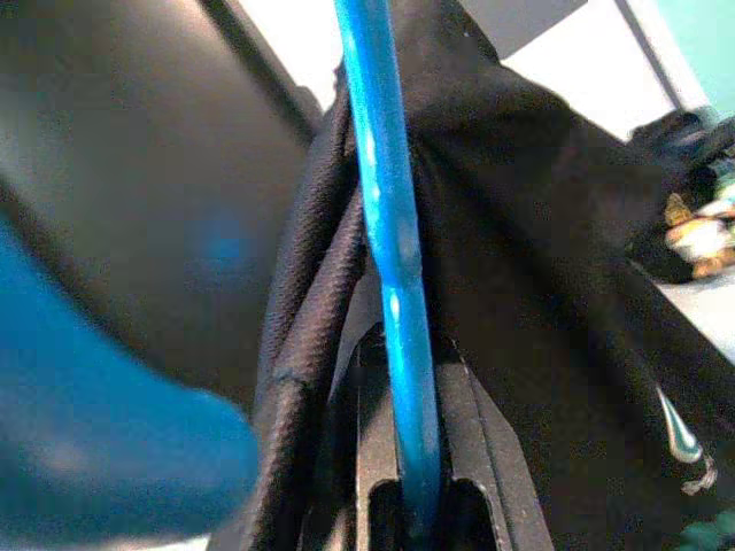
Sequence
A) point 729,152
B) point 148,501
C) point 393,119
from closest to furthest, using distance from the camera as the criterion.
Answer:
point 393,119 < point 148,501 < point 729,152

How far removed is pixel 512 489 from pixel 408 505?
15mm

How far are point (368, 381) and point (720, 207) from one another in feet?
3.445

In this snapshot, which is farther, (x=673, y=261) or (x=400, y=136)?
(x=673, y=261)

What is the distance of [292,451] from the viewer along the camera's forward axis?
0.238 ft

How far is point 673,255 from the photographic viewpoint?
2.891ft

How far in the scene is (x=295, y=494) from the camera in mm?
72

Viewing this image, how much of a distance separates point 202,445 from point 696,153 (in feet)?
3.477

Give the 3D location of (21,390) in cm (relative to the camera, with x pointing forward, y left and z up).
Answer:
(10.4, 7.7, -2.8)

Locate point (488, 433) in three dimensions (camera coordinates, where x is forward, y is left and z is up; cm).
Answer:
(6.8, -1.8, -2.4)

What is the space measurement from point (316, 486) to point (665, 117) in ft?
3.566

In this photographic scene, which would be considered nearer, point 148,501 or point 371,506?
point 371,506

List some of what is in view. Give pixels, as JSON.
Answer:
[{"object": "blue hanger", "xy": [386, 230]}]

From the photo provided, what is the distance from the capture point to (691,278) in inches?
35.00

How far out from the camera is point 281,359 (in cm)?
8.0

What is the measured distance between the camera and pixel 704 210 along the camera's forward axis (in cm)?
87.2

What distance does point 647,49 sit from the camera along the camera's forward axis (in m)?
1.074

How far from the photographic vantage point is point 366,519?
0.059 meters
